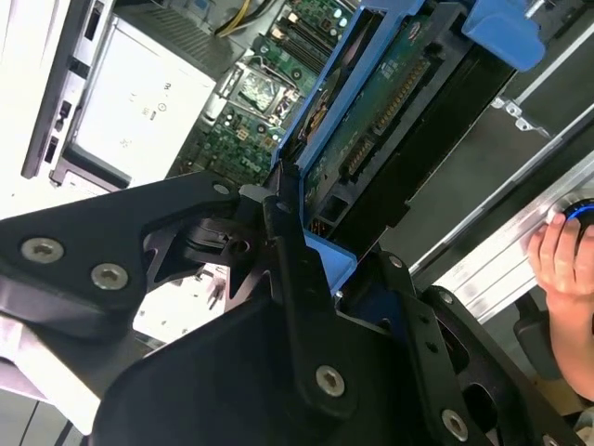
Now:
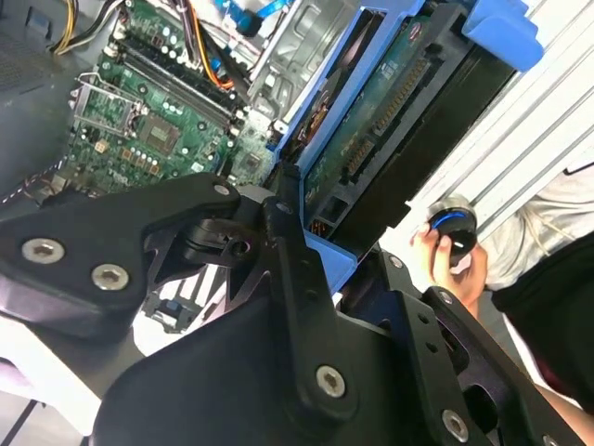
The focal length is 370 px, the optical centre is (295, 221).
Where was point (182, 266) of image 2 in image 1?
on the gripper
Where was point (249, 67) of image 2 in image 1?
hidden
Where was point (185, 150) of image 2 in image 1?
hidden
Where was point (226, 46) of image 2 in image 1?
hidden
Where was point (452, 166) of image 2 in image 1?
[592, 155]
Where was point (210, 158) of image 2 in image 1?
hidden
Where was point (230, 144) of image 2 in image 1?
hidden
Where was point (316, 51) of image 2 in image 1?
hidden
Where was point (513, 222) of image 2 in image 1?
out of view
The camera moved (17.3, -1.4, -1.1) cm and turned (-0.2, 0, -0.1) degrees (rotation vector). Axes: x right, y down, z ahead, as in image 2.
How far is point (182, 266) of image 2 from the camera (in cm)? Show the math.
Same point in image 1: it moves with the camera, so can't triangulate
Depth ≈ 10.4 cm
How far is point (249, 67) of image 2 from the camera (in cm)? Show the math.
Same point in image 1: hidden, so can't triangulate
Depth ≈ 35.0 cm
